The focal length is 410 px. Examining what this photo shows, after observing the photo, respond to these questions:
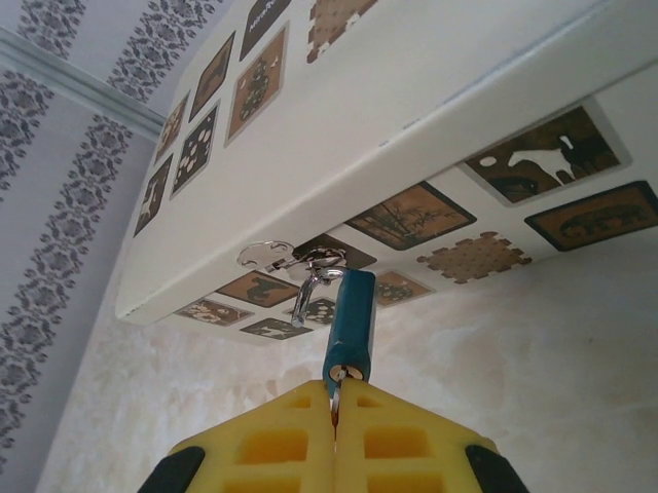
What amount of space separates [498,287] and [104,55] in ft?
2.440

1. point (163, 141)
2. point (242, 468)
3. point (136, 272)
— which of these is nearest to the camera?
point (242, 468)

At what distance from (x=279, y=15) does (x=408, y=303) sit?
128mm

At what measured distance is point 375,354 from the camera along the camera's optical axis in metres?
0.175

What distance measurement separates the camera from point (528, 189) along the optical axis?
0.101 meters

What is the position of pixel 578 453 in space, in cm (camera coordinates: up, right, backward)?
(-5.5, 6.8, -10.9)

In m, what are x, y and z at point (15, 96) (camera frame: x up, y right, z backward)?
(0.253, -0.511, -0.652)

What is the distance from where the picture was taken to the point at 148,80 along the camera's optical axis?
692 millimetres

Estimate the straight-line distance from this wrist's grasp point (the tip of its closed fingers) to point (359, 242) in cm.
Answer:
5.0

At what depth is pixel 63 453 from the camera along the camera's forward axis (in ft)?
1.607

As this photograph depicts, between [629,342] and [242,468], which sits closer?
[242,468]

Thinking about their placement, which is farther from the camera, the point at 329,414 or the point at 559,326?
the point at 559,326

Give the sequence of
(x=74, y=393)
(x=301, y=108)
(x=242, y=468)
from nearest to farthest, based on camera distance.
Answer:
(x=242, y=468) → (x=301, y=108) → (x=74, y=393)

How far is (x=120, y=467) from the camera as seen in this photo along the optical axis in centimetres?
34.1

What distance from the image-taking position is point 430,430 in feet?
0.225

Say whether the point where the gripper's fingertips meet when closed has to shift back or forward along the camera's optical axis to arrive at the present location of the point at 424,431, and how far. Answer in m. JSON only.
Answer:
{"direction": "back", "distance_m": 0.024}

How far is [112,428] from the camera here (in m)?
0.390

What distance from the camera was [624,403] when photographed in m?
0.106

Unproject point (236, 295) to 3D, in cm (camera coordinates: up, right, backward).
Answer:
(-1.8, -3.7, -16.4)

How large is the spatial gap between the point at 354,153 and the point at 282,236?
0.123 feet

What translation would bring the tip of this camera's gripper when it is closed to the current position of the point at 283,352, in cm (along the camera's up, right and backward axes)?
(-2.1, -2.6, -13.2)

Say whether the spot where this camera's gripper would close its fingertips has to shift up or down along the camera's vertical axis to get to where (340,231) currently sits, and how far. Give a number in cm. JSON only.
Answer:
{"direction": "up", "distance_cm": 4.1}

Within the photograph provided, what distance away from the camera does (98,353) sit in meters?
0.528

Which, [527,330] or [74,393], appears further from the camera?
[74,393]

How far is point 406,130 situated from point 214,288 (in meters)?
0.102

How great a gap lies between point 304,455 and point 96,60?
2.605ft

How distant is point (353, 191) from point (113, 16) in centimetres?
66.4
